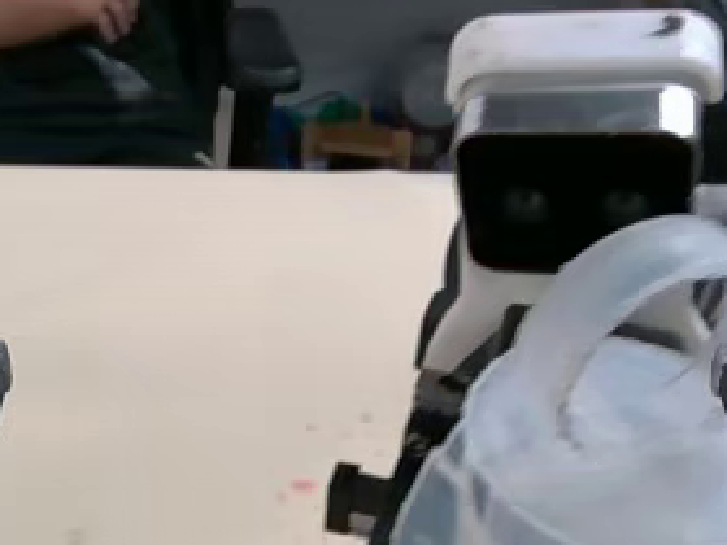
> Which of these two is further from the camera: the spot at pixel (x=525, y=484), the spot at pixel (x=268, y=92)?
The spot at pixel (x=268, y=92), I'd say.
> Distance from camera: which is greater, the spot at pixel (x=551, y=94) or the spot at pixel (x=221, y=136)?
Probably the spot at pixel (x=221, y=136).
> What is the direct line distance between the spot at pixel (x=144, y=71) and the spot at pixel (x=268, y=92) (inches)?
My estimate is 5.2 in.
> Of the spot at pixel (x=211, y=133) and the spot at pixel (x=699, y=123), which lies nearer to the camera?
Closer: the spot at pixel (x=699, y=123)
> Distance between the spot at pixel (x=525, y=484) and the spot at pixel (x=221, y=136) please
Report lengths in inches.
They're about 40.5 in apart.
